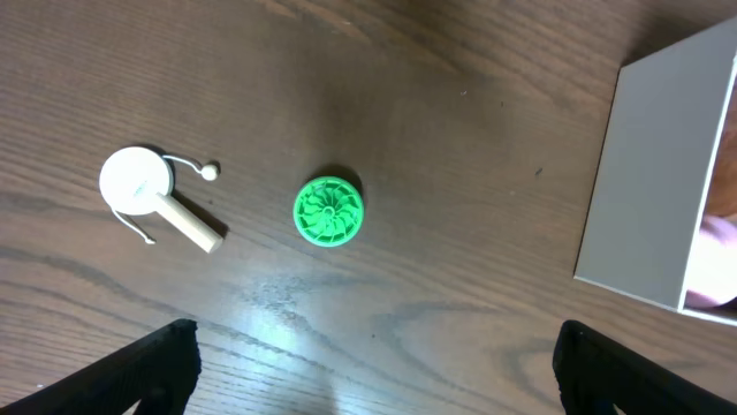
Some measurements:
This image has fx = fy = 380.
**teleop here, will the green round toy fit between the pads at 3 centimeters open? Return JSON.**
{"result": false}

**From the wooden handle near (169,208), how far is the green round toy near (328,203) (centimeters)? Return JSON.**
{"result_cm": 11.8}

